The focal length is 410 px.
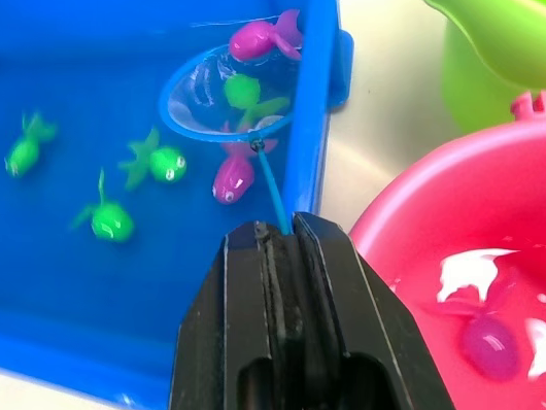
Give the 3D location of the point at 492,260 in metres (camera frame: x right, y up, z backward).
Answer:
(0.088, -0.022, -0.165)

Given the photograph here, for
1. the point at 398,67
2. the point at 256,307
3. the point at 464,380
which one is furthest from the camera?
the point at 398,67

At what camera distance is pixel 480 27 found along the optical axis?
0.135 m

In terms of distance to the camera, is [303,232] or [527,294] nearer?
[303,232]

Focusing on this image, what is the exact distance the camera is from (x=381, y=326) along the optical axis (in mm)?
60

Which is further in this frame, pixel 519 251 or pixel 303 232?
pixel 519 251

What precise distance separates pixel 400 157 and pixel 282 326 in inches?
6.36

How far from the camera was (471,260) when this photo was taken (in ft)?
0.542

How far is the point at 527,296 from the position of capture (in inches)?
6.45

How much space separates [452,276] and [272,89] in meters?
0.118

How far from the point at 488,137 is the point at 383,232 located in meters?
0.041

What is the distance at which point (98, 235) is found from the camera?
199 mm

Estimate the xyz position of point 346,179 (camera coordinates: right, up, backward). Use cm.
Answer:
(3.7, 1.3, -20.6)

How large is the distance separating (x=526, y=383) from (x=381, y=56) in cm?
16.7

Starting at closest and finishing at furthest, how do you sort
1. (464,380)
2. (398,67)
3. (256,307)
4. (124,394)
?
1. (256,307)
2. (124,394)
3. (464,380)
4. (398,67)

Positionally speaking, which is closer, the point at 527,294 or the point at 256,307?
the point at 256,307

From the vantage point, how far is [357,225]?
0.113 metres

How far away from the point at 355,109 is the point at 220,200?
88 mm

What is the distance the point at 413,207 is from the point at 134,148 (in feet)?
0.503

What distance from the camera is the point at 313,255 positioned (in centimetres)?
7.2

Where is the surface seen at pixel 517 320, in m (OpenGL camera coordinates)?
(0.096, -0.046, -0.162)

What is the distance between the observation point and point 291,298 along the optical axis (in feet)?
0.218

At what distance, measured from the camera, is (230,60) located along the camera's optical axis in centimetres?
20.4
